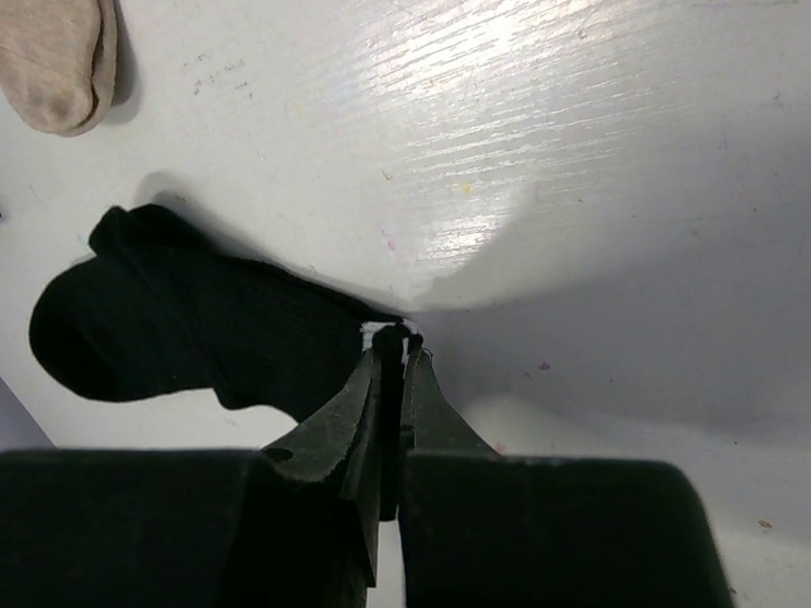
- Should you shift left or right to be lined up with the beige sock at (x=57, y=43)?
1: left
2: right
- 1
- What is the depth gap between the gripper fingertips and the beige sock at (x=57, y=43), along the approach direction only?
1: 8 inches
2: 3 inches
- 2
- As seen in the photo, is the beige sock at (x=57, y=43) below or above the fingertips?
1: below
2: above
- 2
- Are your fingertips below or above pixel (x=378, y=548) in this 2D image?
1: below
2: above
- 2
